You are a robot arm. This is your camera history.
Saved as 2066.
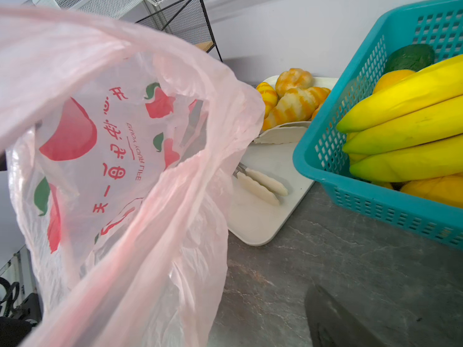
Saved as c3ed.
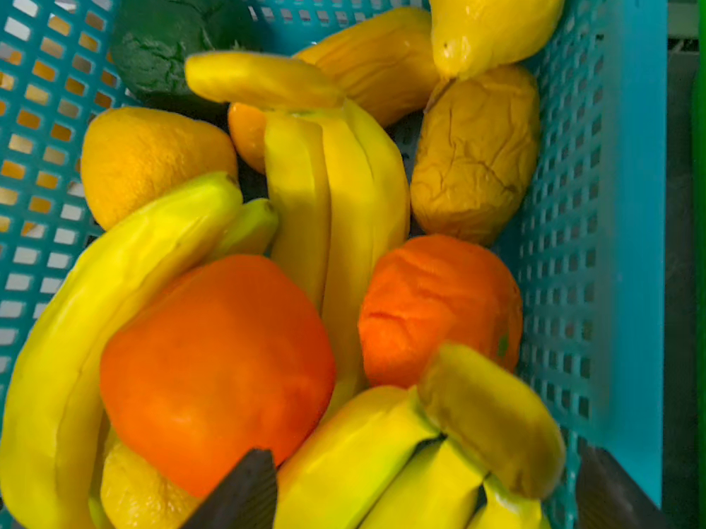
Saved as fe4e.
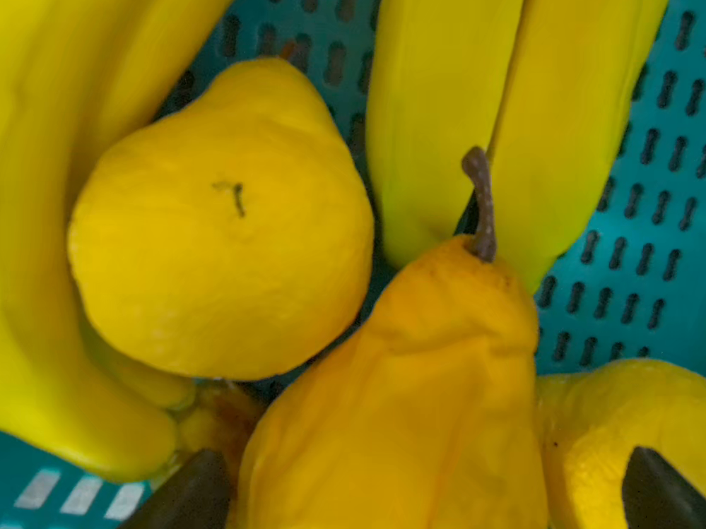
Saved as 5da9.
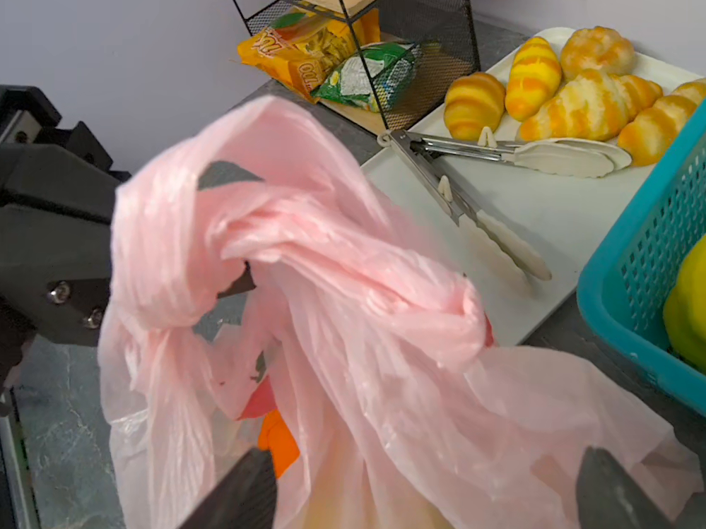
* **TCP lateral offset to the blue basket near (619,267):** right 12.5 centimeters
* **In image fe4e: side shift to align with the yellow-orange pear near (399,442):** left 0.3 centimeters
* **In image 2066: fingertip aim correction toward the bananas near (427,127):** right 21.3 centimeters / up 3.6 centimeters
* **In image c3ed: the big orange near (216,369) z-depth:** 14.7 centimeters
